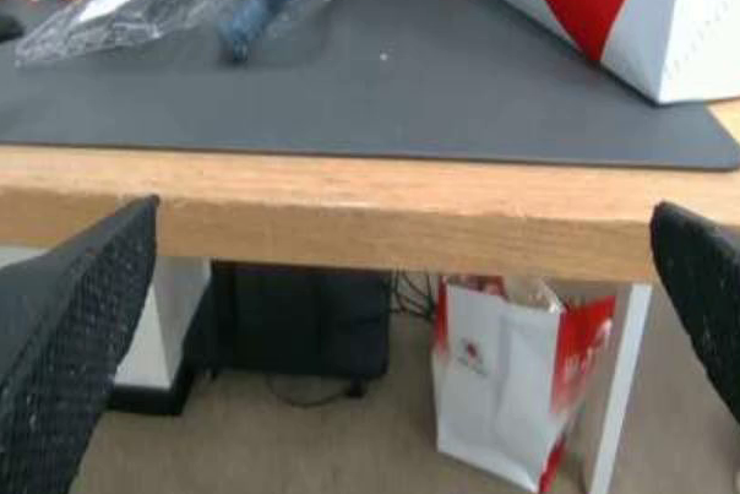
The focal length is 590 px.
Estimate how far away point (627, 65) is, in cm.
30.2
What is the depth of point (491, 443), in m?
1.108
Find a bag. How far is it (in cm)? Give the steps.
Pixel: (511, 363)
Endpoints: (432, 362), (581, 397)
Apparent span = sqrt((581 - 432)^2 + (397 - 362)^2) = 153 px
True span: about 26.6 cm
Distance from the camera = focal length * true span / apparent span = 590 * 26.6 / 153 = 102.6 cm
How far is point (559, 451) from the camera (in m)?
1.099
